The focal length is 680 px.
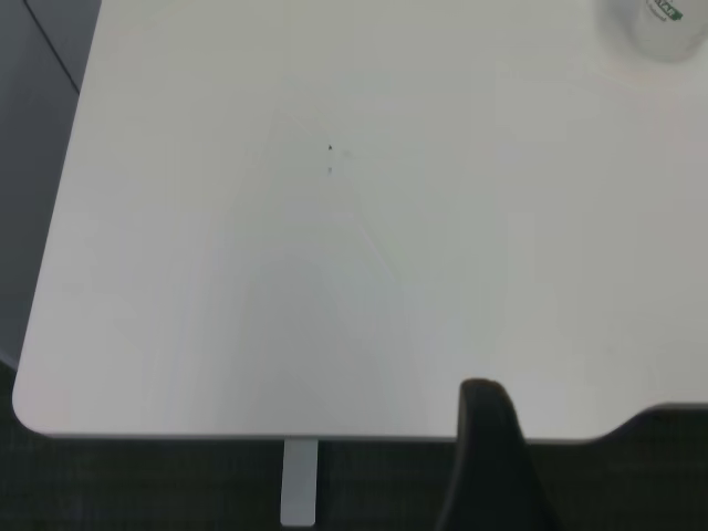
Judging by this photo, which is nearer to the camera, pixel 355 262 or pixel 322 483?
pixel 355 262

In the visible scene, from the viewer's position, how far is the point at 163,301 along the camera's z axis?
20.34 inches

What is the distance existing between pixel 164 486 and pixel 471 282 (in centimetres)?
97.5

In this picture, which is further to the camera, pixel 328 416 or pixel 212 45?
pixel 212 45

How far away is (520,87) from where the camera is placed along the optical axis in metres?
0.580

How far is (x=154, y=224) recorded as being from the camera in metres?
0.544

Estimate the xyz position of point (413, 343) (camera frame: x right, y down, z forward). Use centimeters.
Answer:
(3.8, 5.1, 49.3)

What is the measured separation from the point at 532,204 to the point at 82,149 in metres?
0.376

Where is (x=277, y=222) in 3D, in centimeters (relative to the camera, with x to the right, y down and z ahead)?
(-6.7, -4.1, 53.9)

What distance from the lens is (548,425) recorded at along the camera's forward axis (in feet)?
1.522

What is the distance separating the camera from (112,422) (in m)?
0.481

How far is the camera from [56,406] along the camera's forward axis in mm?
487

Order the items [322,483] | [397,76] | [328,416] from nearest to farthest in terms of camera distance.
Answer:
[328,416] < [397,76] < [322,483]

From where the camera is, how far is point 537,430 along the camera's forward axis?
1.519 ft

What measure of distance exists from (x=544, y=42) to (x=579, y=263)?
214 mm

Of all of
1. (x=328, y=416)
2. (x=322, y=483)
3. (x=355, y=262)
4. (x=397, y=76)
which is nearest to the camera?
(x=328, y=416)

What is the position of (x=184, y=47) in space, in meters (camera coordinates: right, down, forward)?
(-0.160, -0.205, 0.617)

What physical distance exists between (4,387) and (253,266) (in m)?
1.087

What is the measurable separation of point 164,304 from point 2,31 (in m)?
0.581

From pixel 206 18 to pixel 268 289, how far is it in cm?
28.2

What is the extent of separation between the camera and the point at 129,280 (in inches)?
20.67

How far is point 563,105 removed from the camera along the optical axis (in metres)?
0.571

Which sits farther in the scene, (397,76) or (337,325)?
(397,76)
